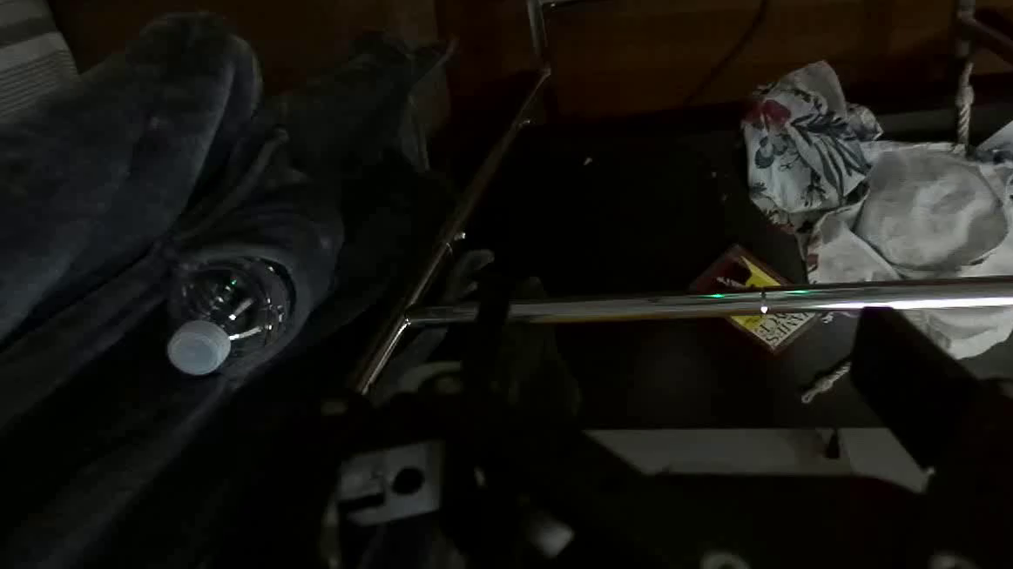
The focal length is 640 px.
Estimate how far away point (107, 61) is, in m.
0.381
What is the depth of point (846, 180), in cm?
78.7
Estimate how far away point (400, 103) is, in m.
0.692
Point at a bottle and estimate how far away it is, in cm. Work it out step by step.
Pixel: (230, 304)
Endpoints: (221, 261), (235, 357)
Span in the image = √((235 − 221)² + (357 − 261)²) = 97 px
Physical span ≈ 5.7 cm
Depth = focal length × physical span / span in the image = 640 × 5.7 / 97 = 37.6 cm
